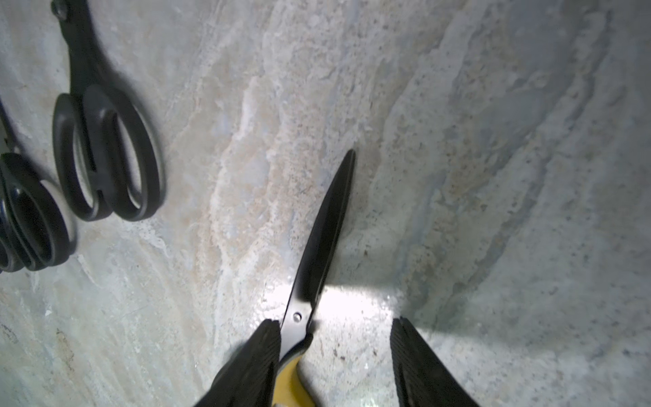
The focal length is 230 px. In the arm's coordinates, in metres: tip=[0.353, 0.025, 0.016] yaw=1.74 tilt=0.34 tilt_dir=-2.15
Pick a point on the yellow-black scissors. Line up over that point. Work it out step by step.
Yellow-black scissors: at (327, 226)
Going straight down, the gripper lands at: (340, 305)
Gap right in the image ≈ -0.006 m
Gap up in the image ≈ 0.038 m
Image right, in the arm's axes = (cos(yaw), sin(yaw)) = (cos(1.74), sin(1.74)) = (-0.168, 0.986)
Image up, in the arm's axes = (-sin(yaw), cos(yaw)) = (-0.986, -0.168)
Move = gap right · image right + gap up · image up = -0.006 · (-0.168, 0.986) + 0.038 · (-0.986, -0.168) = (-0.036, -0.012) m
New position = tip + move = (0.353, 0.025) + (-0.036, -0.012) = (0.317, 0.013) m
Distance to move = √((-0.036)² + (-0.012)²) = 0.038 m
Lined up before moving (within 0.02 m)? 0.038 ≥ 0.02, so no
